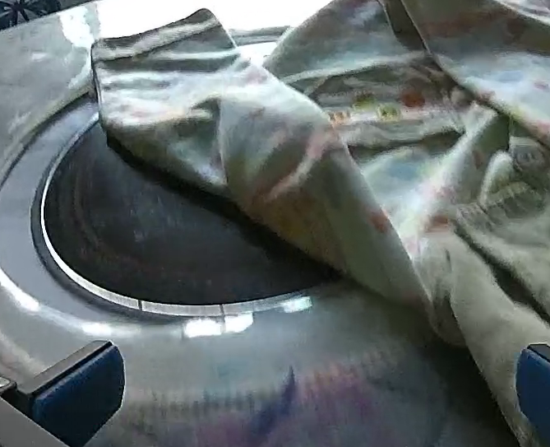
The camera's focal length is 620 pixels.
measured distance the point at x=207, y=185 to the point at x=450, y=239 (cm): 12.9
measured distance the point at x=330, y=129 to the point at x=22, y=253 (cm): 16.6
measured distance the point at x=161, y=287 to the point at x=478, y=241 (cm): 13.3
